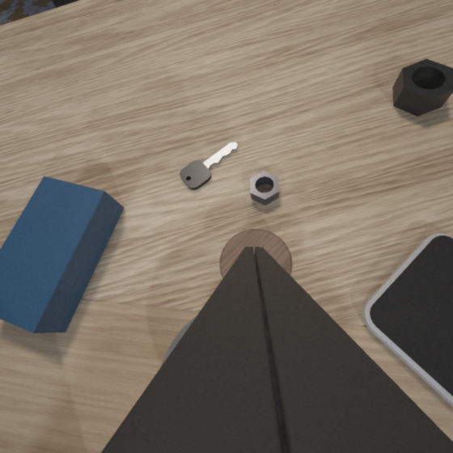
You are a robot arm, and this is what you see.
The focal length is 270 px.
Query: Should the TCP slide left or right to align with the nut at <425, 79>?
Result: The nut at <425, 79>? right.
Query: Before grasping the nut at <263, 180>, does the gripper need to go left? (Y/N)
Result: N
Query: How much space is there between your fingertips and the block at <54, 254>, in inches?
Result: 5.0 in.
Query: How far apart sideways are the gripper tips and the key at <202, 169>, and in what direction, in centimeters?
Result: 3.2 cm to the left, roughly.
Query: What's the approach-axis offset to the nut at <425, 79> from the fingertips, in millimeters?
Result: Roughly 127 mm.
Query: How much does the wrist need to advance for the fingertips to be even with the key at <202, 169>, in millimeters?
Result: 100 mm.
